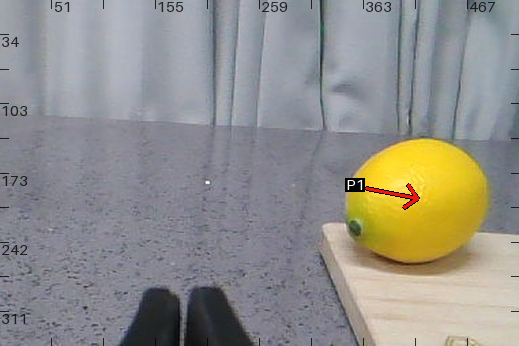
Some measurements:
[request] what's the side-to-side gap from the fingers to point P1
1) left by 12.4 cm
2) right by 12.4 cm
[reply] 2) right by 12.4 cm
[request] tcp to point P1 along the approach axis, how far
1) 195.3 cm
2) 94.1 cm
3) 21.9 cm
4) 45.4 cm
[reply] 3) 21.9 cm
